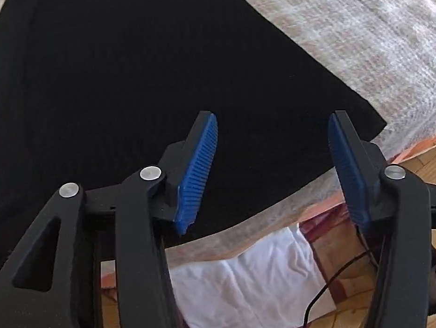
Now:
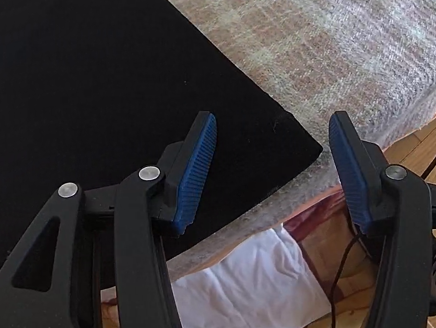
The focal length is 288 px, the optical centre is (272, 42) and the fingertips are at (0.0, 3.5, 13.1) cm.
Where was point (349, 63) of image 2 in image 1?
[397, 76]
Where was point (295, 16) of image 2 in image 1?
[359, 41]
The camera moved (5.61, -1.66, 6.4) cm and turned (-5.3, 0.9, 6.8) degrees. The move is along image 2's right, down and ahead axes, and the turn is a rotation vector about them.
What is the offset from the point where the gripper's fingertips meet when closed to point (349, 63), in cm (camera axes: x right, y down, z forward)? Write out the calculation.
In image 1: (397, 76)
Lens distortion: too large to triangulate
Depth ≈ 15.7 cm
Right of the camera = (x − centre x) × depth ÷ focal length = (349 − 272) × 15.7 ÷ 288 = 4.2 cm
Down from the camera = (y − centre y) × depth ÷ focal length = (63 − 42) × 15.7 ÷ 288 = 1.1 cm
From the fingertips = (right, down, depth) − fingertips = (4.2, 1.1, 15.7) − (0.0, 3.5, 13.1) = (4.2, -2.4, 2.6) cm
Between the fingers? no
